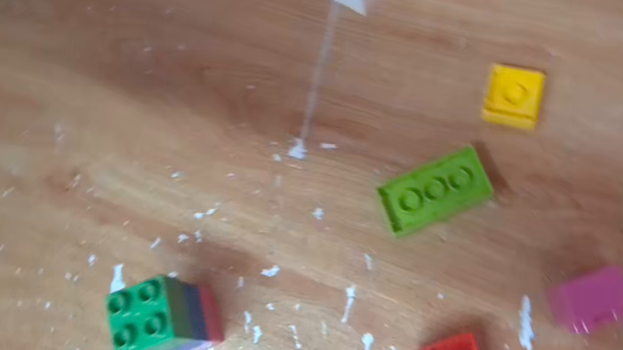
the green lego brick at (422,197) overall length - 2.5 in
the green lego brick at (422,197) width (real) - 1.3 in
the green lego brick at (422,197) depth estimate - 11.3 in
